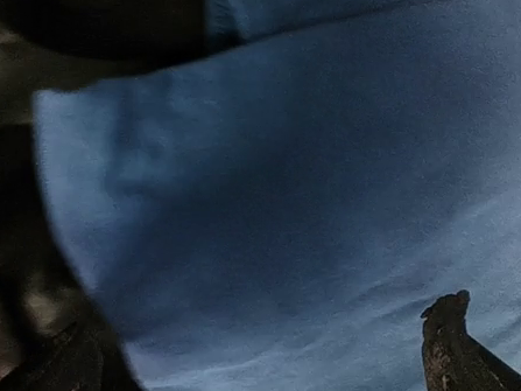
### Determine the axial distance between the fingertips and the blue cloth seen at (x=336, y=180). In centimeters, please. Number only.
3.2

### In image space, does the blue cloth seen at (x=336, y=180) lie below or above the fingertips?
above

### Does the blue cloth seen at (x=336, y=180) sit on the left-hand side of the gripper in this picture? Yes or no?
no

